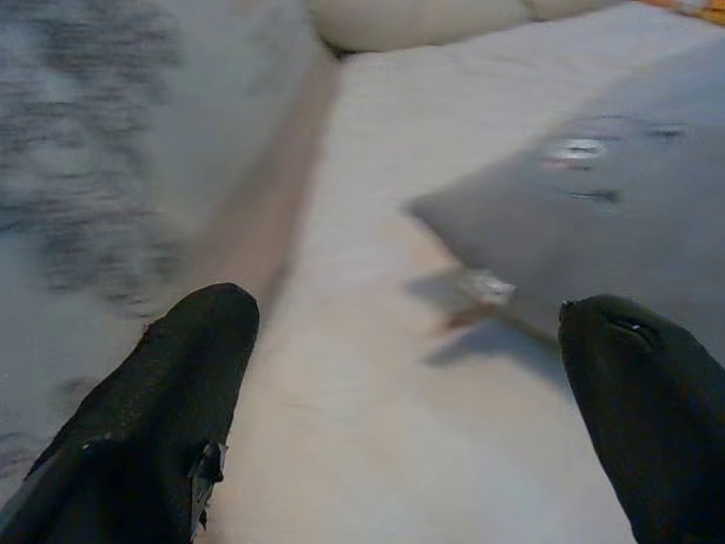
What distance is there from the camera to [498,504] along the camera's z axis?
0.898 ft

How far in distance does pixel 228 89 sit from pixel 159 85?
11.2 cm

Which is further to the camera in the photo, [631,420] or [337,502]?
[337,502]

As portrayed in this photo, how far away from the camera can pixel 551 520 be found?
264mm

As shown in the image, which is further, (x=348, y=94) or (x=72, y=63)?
(x=348, y=94)

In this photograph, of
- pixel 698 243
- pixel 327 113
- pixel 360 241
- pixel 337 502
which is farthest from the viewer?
pixel 327 113

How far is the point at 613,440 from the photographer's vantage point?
3.18 inches

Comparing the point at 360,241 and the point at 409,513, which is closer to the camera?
the point at 409,513

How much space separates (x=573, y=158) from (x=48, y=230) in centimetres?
30.0

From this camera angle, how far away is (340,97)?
854 mm

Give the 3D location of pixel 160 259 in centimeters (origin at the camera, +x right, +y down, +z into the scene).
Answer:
(-14.0, -0.9, 33.9)

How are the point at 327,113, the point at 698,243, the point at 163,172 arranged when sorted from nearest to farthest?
the point at 698,243
the point at 163,172
the point at 327,113

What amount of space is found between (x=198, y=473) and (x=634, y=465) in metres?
0.067

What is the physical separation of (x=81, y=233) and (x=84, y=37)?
14.0 centimetres

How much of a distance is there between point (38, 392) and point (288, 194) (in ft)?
1.165

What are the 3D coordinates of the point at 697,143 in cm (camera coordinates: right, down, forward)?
(18.4, -7.1, 26.3)

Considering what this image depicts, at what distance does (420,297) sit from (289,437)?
156 millimetres

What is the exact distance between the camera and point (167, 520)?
0.215 ft

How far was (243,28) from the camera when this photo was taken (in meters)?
0.562

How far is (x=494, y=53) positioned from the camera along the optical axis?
0.901 m

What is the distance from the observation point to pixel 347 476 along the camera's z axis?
0.299 m

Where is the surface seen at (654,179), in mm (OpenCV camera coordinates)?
(158, -50, 260)

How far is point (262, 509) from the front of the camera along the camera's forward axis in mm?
294
